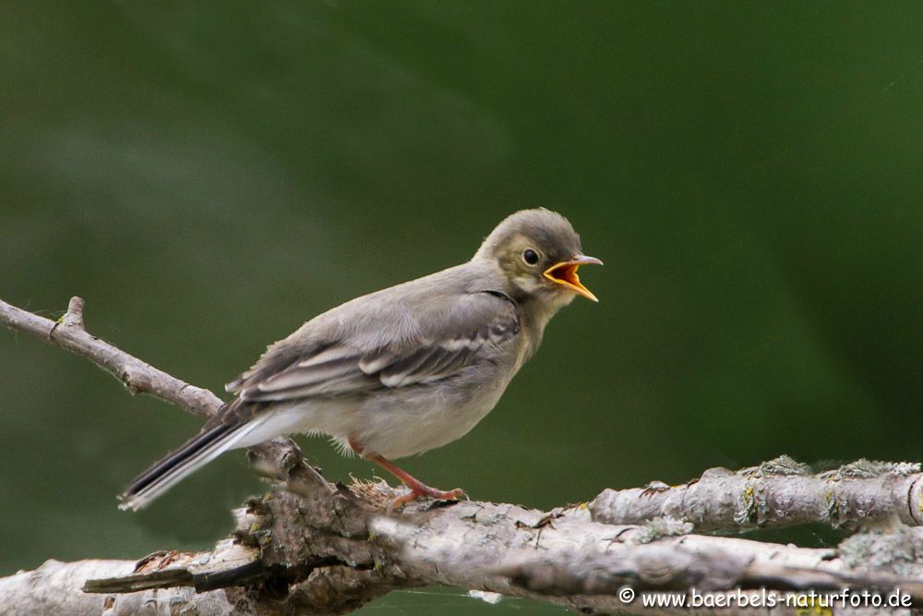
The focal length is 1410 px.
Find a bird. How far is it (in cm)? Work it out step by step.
Position in the image: (400, 359)
Opposite edges: (123, 507), (599, 259)
Span in pixels = √((599 - 123)² + (507 - 259)²) = 537 px
Physical span ≈ 13.8 cm
Depth = focal length · physical span / span in pixels = 1410 · 13.8 / 537 = 36.2 cm
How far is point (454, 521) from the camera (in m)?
0.307
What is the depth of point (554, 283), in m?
0.401
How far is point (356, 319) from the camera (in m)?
0.363
